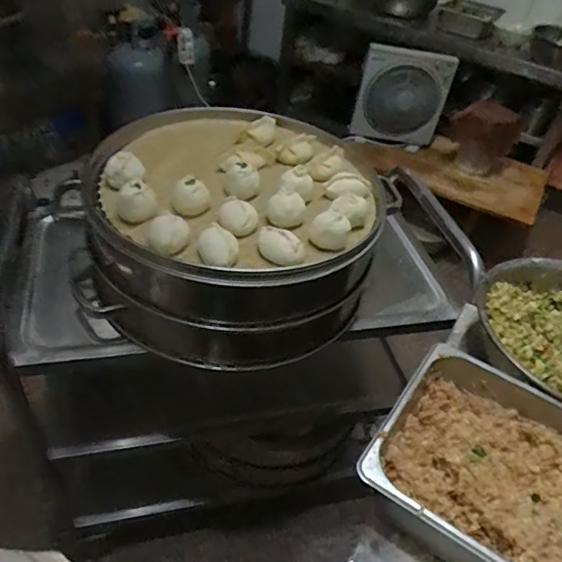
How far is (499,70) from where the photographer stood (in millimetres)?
2291

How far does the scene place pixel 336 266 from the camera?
0.76 metres

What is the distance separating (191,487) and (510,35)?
7.637ft

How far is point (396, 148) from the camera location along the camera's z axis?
2360mm

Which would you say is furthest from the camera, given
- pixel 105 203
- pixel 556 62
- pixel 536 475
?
pixel 556 62

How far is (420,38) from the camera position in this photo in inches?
88.97

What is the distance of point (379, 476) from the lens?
1.935 feet

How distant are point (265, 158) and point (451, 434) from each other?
22.44 inches

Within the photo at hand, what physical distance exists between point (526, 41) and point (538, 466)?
2273 mm

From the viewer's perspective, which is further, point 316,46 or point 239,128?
point 316,46

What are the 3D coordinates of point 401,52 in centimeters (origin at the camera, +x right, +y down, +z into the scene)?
(49.1, -93.0, 211.4)

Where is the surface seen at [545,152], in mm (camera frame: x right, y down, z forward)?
(1221, -595, 2397)

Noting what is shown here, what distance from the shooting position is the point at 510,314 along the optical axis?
0.82 meters

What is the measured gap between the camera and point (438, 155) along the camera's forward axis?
2.33m

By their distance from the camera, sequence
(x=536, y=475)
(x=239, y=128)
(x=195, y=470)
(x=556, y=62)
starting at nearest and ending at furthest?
1. (x=536, y=475)
2. (x=239, y=128)
3. (x=195, y=470)
4. (x=556, y=62)

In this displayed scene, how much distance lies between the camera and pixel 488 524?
0.59 meters

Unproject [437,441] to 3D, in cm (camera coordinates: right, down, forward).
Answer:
(21.3, 21.8, 70.7)

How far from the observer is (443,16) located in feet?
7.91

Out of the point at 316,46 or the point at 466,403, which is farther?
the point at 316,46

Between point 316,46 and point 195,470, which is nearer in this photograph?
point 195,470

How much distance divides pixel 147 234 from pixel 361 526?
500mm

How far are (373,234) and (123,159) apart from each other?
430 millimetres

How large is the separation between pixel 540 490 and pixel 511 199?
1.76 m
